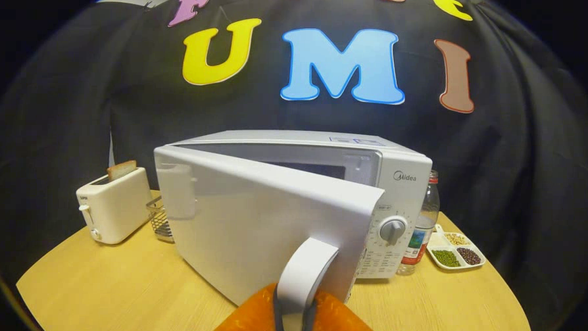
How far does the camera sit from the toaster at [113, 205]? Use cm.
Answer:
36.4 centimeters
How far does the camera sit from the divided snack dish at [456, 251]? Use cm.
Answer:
32.8 centimeters
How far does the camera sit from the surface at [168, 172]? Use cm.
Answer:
24.6 centimeters
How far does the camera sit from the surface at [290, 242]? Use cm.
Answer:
13.2 centimeters
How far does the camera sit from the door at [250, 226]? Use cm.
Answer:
15.5 centimeters
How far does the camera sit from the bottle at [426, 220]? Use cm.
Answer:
27.2 centimeters
